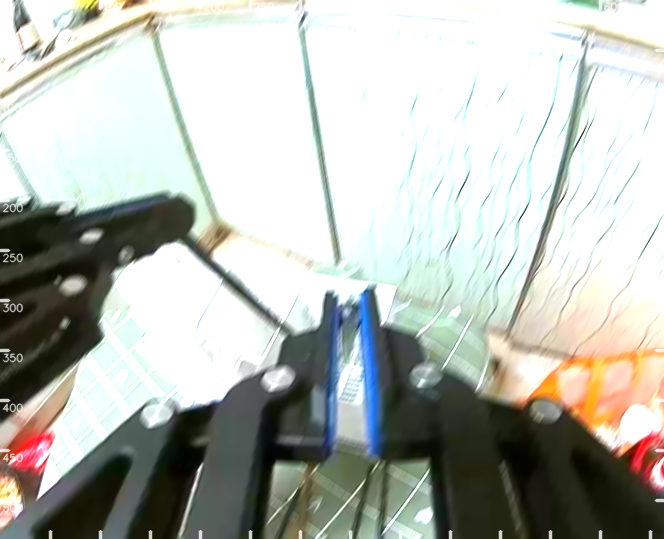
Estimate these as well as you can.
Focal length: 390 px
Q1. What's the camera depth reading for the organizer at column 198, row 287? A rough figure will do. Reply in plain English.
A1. Maybe 317mm.

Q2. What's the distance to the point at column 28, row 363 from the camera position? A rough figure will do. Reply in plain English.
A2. Looks like 67mm.

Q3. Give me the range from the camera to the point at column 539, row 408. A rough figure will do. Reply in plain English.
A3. Roughly 70mm.

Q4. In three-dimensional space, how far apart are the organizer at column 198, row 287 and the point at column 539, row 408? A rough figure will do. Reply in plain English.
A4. Just about 293mm.

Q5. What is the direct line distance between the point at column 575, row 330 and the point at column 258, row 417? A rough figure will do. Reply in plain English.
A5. I get 806mm.

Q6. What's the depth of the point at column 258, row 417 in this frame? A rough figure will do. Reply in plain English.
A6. The camera is 72mm from the point at column 258, row 417.

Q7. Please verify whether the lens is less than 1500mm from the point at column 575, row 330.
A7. yep

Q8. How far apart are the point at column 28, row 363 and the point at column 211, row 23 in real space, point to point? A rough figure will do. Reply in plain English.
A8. Approximately 795mm.

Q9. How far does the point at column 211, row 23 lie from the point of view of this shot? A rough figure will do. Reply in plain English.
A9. 644mm.

